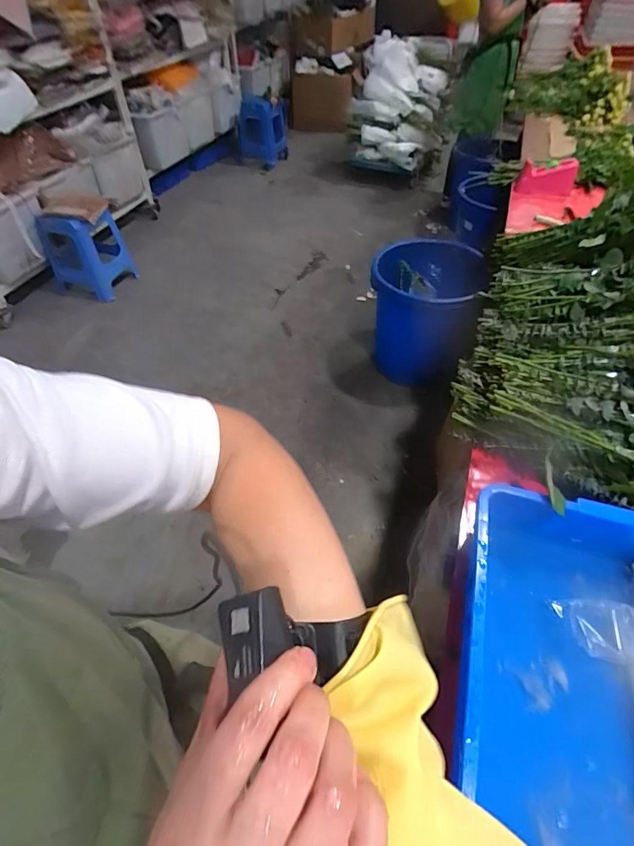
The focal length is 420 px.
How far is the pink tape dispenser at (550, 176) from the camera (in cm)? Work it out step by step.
Edges: (516, 179), (575, 179)
Real span: about 22.1 cm
Span in the image = 575 - 516 = 59 px
Depth = focal length * real span / span in the image = 420 * 22.1 / 59 = 157.3 cm
